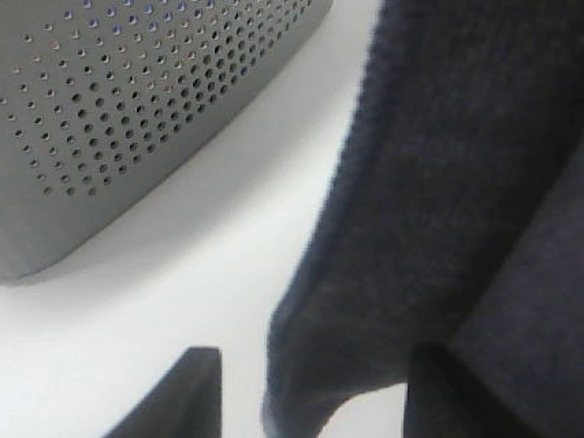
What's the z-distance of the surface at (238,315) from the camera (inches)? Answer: 14.3 in
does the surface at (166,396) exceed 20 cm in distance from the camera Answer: no
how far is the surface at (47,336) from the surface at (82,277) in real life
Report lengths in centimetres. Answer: 3.8 cm
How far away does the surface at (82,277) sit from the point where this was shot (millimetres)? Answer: 385 mm
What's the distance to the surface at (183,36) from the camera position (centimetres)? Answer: 34.5 cm
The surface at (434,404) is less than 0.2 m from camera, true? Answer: yes
